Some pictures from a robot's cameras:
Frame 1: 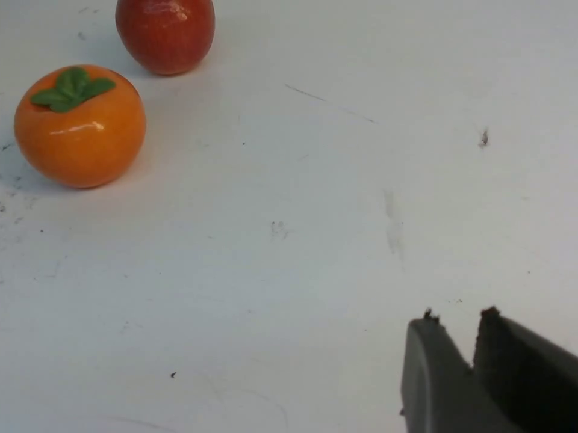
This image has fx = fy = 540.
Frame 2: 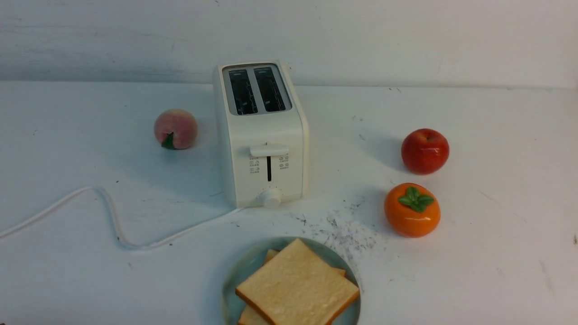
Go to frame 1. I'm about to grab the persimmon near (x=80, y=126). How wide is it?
about 8.0 cm
